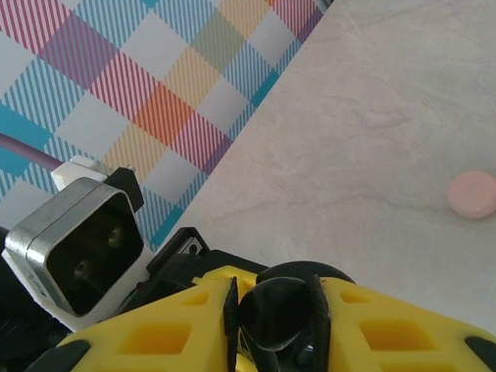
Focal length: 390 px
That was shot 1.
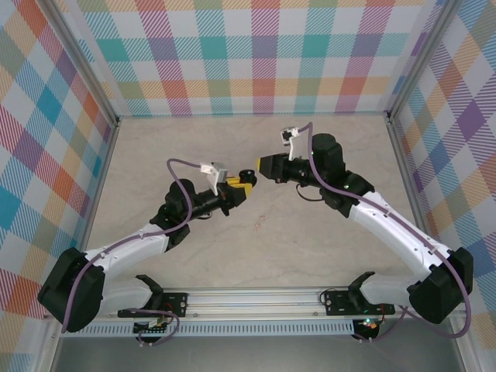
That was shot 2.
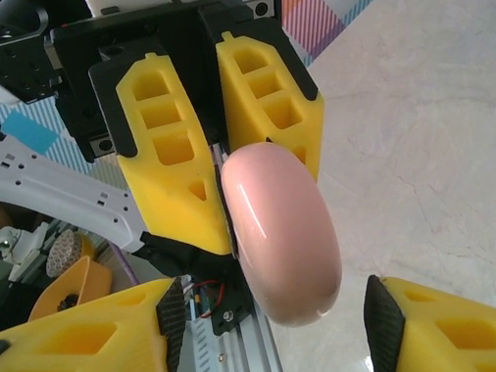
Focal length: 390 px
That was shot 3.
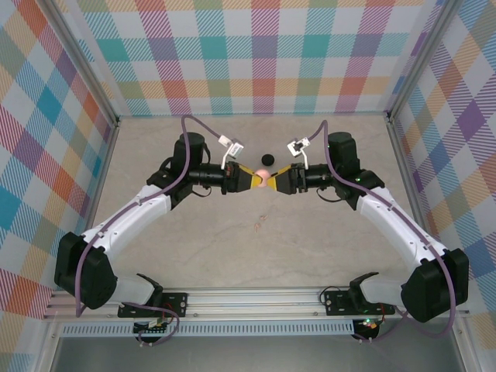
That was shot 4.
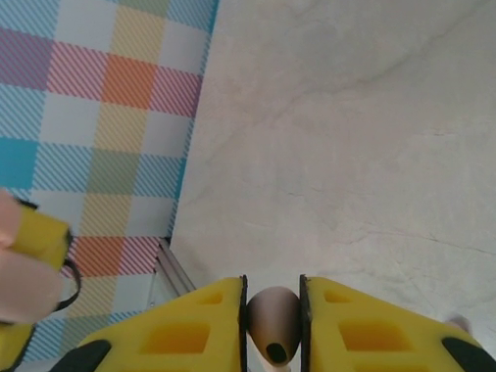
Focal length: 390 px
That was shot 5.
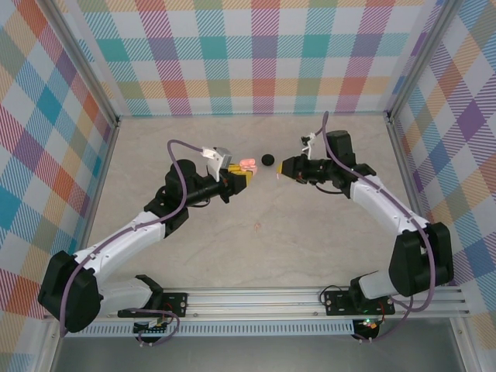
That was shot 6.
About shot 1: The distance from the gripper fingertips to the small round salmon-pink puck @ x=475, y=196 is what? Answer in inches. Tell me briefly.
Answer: Distance is 13 inches.
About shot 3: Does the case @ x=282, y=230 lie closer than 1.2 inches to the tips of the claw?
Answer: yes
